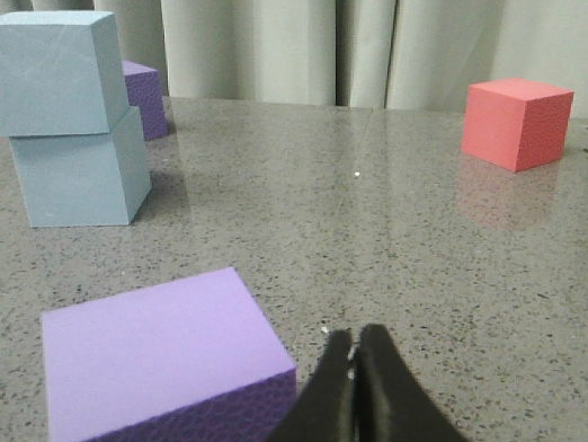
Prompt: Determine the physical width of the red cube at (516, 117). In centimetres, please. Digits only.
Response: 8.4

Prompt: What is the true 3D distance from the lilac cube at (171, 377) to the red cube at (516, 117) in centimetres? Digits only.
Response: 36.1

